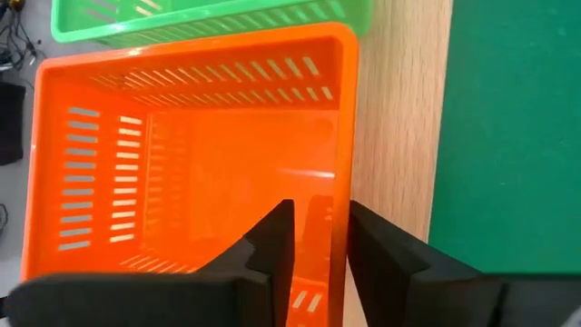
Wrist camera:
> The orange basket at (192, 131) is how far from the camera in inches? Just the number.
7.4
> Relative to the gripper's current aim, how far over and up or down is the orange basket in inches?
left by 2.9, then up by 0.5
